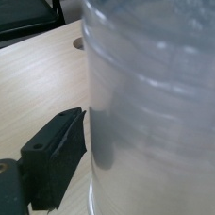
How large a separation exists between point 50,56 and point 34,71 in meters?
0.045

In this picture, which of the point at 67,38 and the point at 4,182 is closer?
the point at 4,182

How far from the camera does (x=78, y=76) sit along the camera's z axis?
1.045 ft

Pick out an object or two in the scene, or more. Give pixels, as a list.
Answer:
- cup (210, 102)

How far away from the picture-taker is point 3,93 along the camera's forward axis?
0.301 meters

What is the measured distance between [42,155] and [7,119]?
0.738 feet

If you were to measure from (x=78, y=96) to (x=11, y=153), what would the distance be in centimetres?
10.6

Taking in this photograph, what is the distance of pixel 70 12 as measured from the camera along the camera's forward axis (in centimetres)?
163.8

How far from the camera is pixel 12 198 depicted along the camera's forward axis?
5.5 cm

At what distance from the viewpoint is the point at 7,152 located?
0.238 m

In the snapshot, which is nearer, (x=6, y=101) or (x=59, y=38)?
(x=6, y=101)

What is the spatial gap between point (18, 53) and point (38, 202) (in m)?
0.342

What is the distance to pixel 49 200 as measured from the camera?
7.2 centimetres

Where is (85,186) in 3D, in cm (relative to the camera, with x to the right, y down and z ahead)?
(-2.1, 7.7, 20.5)

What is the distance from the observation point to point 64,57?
13.94 inches

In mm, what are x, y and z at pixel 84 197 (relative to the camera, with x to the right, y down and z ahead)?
(-21, 85, 198)

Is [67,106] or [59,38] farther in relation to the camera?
[59,38]

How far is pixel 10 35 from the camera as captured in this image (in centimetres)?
94.3
